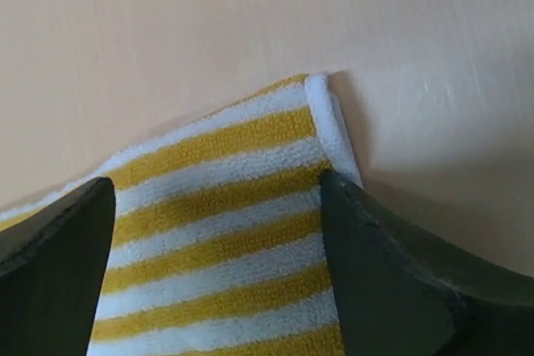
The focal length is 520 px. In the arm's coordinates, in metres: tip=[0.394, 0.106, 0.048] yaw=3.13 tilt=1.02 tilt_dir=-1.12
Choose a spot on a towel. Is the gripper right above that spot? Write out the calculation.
Towel: pixel (207, 183)
Going straight down, the gripper lands at: (235, 184)
Error right in the picture ≈ -0.011 m
Error up in the picture ≈ 0.000 m
Picture right, in the arm's axes = (cos(yaw), sin(yaw)) = (cos(3.13), sin(3.13)) = (-1.000, 0.012)
Picture up, in the arm's axes = (-sin(yaw), cos(yaw)) = (-0.012, -1.000)
Move = error right · picture right + error up · picture up = -0.011 · (-1.000, 0.012) + 0.000 · (-0.012, -1.000) = (0.011, 0.000) m
Target = tip + move = (0.394, 0.106) + (0.011, 0.000) = (0.405, 0.106) m
Length of the move = √(0.011² + 0.000²) = 0.011 m
Lined up (within 0.02 m)? 0.011 < 0.02, so yes
